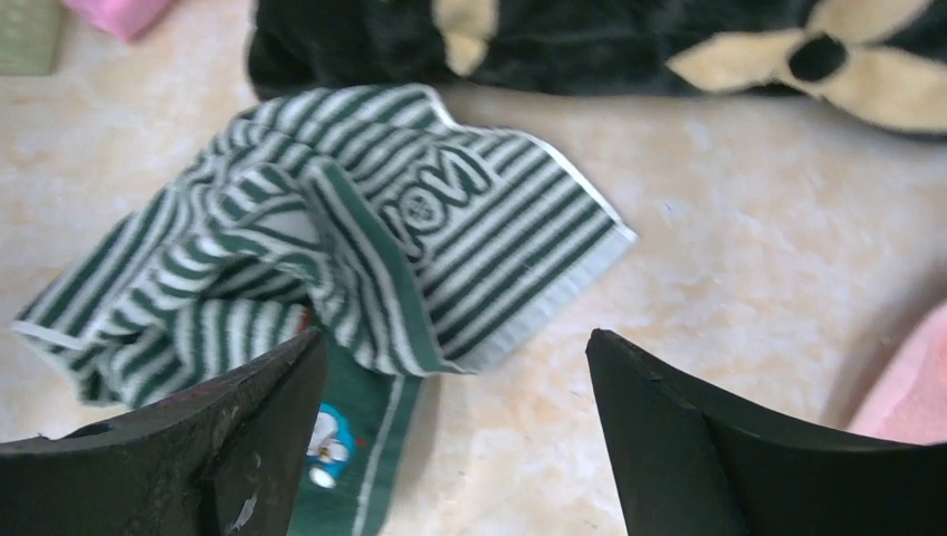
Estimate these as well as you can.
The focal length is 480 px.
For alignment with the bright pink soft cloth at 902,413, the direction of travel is right.
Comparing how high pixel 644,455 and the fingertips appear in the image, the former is lower.
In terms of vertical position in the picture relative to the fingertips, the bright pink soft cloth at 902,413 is further down.
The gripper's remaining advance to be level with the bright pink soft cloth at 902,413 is 3.2cm.
